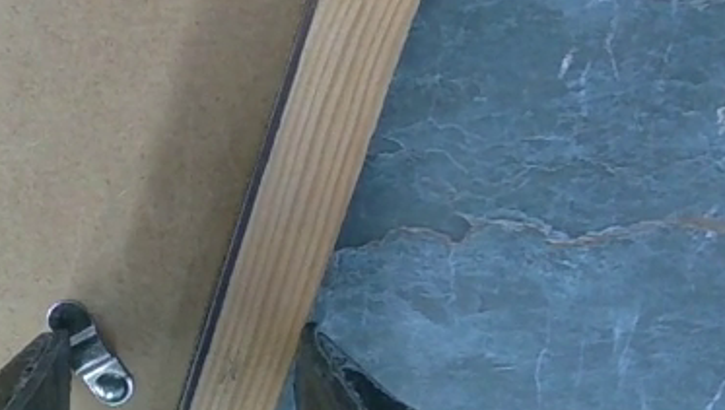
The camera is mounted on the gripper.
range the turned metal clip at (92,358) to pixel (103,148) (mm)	41
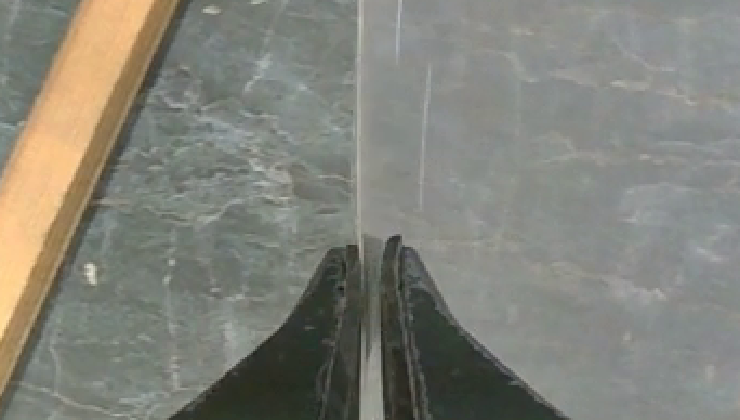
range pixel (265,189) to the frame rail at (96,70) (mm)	57
